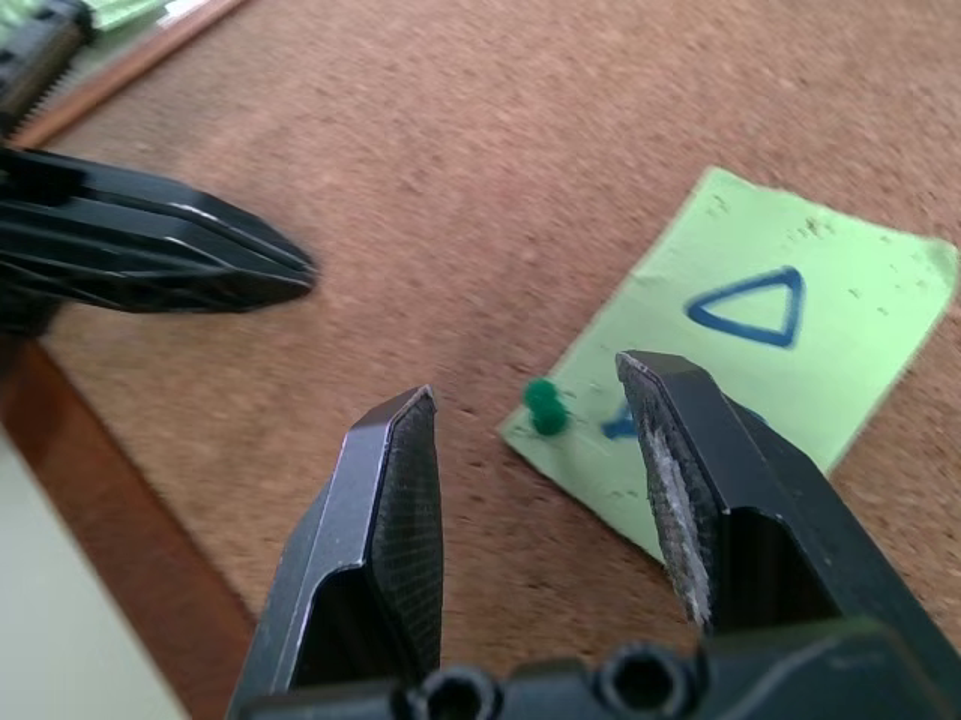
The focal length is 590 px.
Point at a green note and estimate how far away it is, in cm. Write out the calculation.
Position in the image: (805, 303)
Edges: (635, 268), (850, 442)
Size in the image = √((850 − 635)² + (442 − 268)²) = 277 px
Real size ≈ 5.8 cm
Depth = focal length × real size / size in the image = 590 × 5.8 / 277 = 12.4 cm
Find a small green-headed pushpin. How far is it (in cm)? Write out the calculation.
Position in the image: (548, 413)
Edges: (533, 381), (556, 434)
Size in the image = √((556 − 533)² + (434 − 381)²) = 58 px
Real size ≈ 1.2 cm
Depth = focal length × real size / size in the image = 590 × 1.2 / 58 = 12.2 cm
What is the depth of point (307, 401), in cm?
13.8
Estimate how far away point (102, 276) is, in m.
0.134
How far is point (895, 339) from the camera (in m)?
0.123
